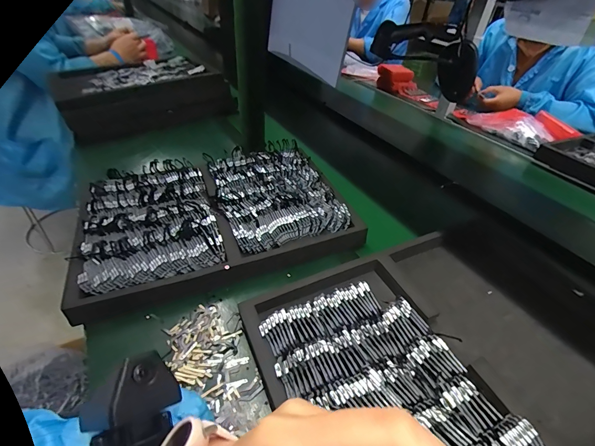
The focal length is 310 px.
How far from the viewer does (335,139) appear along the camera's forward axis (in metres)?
1.28

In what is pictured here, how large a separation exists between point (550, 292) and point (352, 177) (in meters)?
0.99

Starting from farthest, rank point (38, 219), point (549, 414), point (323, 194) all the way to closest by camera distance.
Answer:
point (38, 219) → point (323, 194) → point (549, 414)

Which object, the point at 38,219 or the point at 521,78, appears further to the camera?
the point at 38,219

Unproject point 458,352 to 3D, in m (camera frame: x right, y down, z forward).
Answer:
(0.192, 0.155, 0.375)

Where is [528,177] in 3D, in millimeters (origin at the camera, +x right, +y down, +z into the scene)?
(629, -123, 853)

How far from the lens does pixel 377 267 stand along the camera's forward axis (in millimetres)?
446

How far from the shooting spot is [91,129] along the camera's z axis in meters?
0.77

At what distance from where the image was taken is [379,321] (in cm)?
37.4

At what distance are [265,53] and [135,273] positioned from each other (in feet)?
1.72

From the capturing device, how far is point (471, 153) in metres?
1.01

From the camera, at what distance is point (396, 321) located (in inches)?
14.63

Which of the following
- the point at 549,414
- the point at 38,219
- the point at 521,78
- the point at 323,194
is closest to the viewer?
the point at 549,414

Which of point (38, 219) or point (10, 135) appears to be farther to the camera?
point (38, 219)

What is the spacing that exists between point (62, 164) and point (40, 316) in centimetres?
63.9

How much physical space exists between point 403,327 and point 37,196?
1.41m

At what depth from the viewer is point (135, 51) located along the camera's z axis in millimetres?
1245

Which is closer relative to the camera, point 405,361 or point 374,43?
point 405,361

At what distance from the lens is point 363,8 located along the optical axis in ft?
5.74

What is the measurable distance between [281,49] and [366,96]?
0.42 m

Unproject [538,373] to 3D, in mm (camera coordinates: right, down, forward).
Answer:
(275, 172, 358)

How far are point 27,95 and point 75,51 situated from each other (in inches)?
11.08

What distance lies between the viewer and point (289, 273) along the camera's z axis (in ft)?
1.58
